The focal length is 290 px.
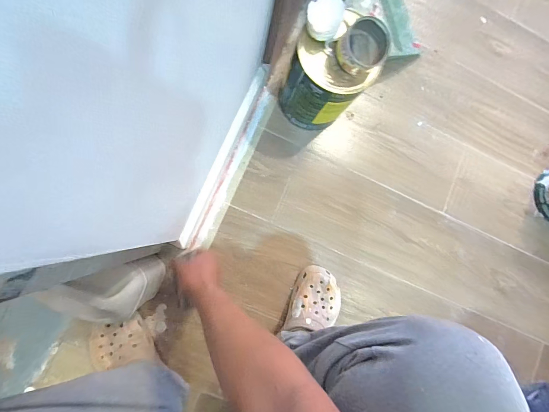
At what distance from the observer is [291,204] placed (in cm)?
71.4

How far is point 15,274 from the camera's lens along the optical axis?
0.628 ft

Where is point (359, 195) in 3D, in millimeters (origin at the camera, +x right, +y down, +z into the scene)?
(212, -25, 738)

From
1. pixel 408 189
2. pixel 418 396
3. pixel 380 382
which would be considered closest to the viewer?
pixel 418 396

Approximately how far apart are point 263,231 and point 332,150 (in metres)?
0.265

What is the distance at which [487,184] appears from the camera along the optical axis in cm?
81.8

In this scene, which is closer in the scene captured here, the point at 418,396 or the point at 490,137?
the point at 418,396

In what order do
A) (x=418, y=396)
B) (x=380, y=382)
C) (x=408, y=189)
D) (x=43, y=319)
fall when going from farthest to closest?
(x=408, y=189) → (x=43, y=319) → (x=380, y=382) → (x=418, y=396)

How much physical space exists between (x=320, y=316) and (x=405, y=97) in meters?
0.606

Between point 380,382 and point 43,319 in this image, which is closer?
point 380,382

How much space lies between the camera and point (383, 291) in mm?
741

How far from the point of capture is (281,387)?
11.47 inches

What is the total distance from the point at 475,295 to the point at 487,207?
24.7cm

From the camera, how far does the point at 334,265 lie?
72.1 cm

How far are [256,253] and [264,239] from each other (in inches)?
1.51

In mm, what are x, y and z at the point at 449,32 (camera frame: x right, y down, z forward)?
(465, -461, 797)

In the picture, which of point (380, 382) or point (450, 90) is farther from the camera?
point (450, 90)

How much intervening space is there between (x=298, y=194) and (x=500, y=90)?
62.5 cm

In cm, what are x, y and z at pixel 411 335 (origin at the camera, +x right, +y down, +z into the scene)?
(14.0, 13.2, 30.0)

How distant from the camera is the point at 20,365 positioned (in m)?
0.611

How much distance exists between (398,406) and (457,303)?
616 mm

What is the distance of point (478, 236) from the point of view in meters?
0.762

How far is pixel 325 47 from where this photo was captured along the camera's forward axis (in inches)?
21.31
